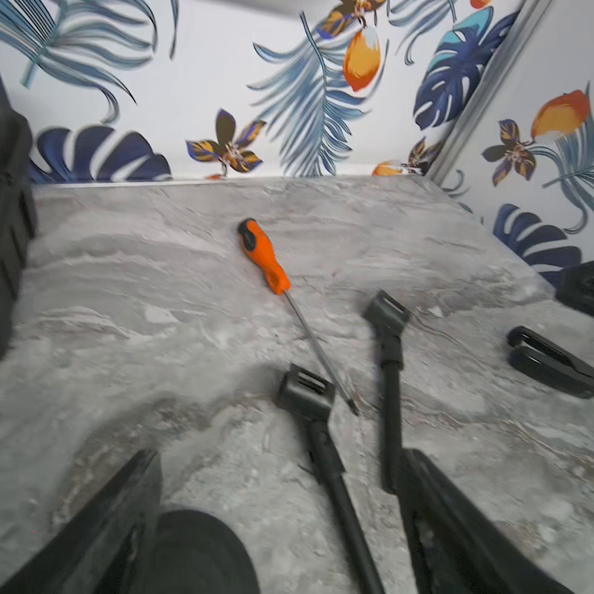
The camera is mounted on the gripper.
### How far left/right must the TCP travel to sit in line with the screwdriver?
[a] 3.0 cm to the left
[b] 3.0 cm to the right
a

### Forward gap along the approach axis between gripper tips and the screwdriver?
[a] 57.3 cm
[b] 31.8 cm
b

